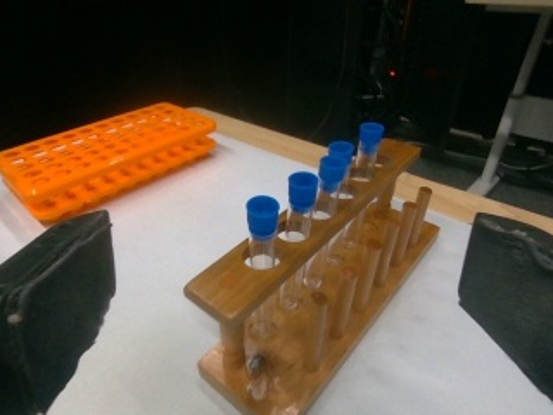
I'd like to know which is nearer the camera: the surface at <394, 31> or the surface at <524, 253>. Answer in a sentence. For the surface at <394, 31> versus the surface at <524, 253>, closer to the camera is the surface at <524, 253>.
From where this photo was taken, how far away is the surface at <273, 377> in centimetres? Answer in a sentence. The range from the camera to the surface at <273, 377> is 22.7 cm.
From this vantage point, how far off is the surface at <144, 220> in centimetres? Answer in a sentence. The picture puts the surface at <144, 220> at a depth of 38.4 cm.
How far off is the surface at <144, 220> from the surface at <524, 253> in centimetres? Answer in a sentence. The actual distance between the surface at <524, 253> and the surface at <144, 220> is close to 35.9 cm.
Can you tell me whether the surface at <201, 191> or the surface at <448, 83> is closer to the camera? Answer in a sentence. Comparing how far the surface at <201, 191> and the surface at <448, 83> are from the camera, the nearer is the surface at <201, 191>.
